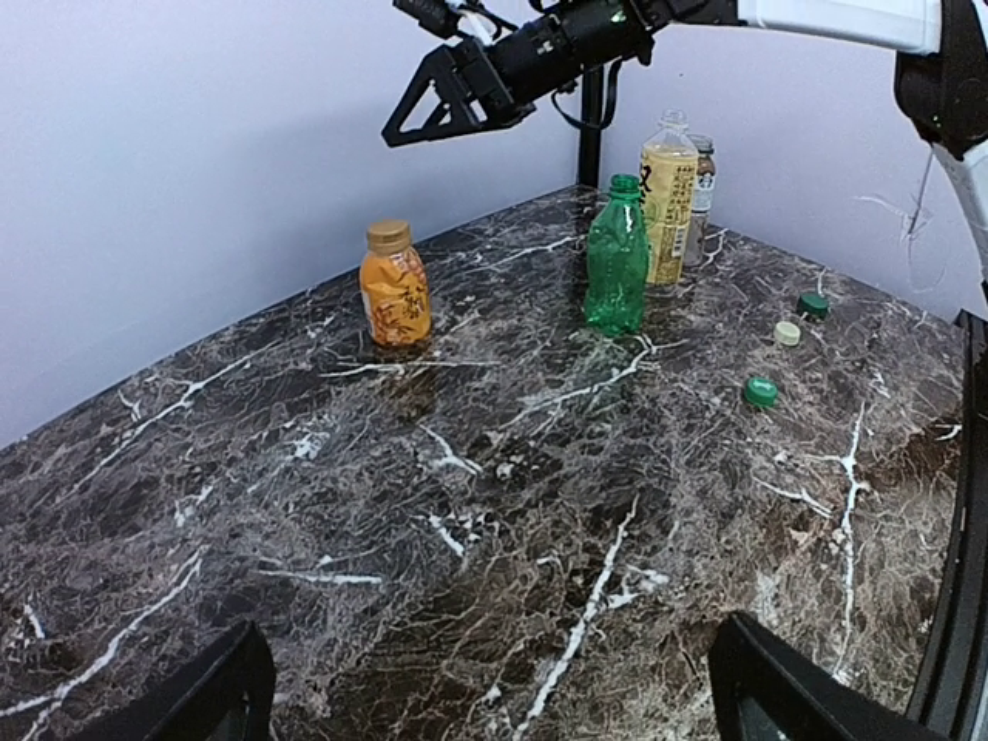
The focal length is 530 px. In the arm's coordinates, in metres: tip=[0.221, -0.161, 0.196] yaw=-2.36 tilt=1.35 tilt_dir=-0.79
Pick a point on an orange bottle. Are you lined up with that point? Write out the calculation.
Orange bottle: pixel (392, 274)
Spot straight below the gripper: below the image
Gap right in the image ≈ -0.086 m
Gap up in the image ≈ 0.388 m
Image right, in the arm's axes = (cos(yaw), sin(yaw)) = (cos(-2.36), sin(-2.36)) = (-0.710, -0.704)
Image up, in the arm's axes = (-sin(yaw), cos(yaw)) = (0.704, -0.710)
Move = gap right * image right + gap up * image up = -0.086 * (-0.710, -0.704) + 0.388 * (0.704, -0.710) = (0.334, -0.215) m
Goal = tip + move = (0.221, -0.161) + (0.334, -0.215) = (0.555, -0.376) m
Length of the move = sqrt(0.334^2 + (-0.215)^2) = 0.397 m
Lined up (within 0.02 m)? 0.397 >= 0.02, so no
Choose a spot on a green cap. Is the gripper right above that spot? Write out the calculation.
Green cap: pixel (760, 389)
Spot straight below the gripper: below the image
Gap right in the image ≈ 0.244 m
Gap up in the image ≈ 0.295 m
Image right, in the arm's axes = (cos(yaw), sin(yaw)) = (cos(-2.36), sin(-2.36)) = (-0.710, -0.704)
Image up, in the arm's axes = (-sin(yaw), cos(yaw)) = (0.704, -0.710)
Move = gap right * image right + gap up * image up = 0.244 * (-0.710, -0.704) + 0.295 * (0.704, -0.710) = (0.034, -0.381) m
Goal = tip + move = (0.221, -0.161) + (0.034, -0.381) = (0.255, -0.542) m
Length of the move = sqrt(0.034^2 + (-0.381)^2) = 0.383 m
Lined up (within 0.02 m)? 0.383 >= 0.02, so no
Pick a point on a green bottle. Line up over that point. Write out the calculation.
Green bottle: pixel (619, 250)
Spot straight below the gripper: below the image
Gap right in the image ≈ 0.121 m
Gap up in the image ≈ 0.397 m
Image right, in the arm's axes = (cos(yaw), sin(yaw)) = (cos(-2.36), sin(-2.36)) = (-0.710, -0.704)
Image up, in the arm's axes = (-sin(yaw), cos(yaw)) = (0.704, -0.710)
Move = gap right * image right + gap up * image up = 0.121 * (-0.710, -0.704) + 0.397 * (0.704, -0.710) = (0.194, -0.367) m
Goal = tip + move = (0.221, -0.161) + (0.194, -0.367) = (0.415, -0.528) m
Length of the move = sqrt(0.194^2 + (-0.367)^2) = 0.415 m
Lined up before the move (within 0.02 m)? 0.415 >= 0.02, so no
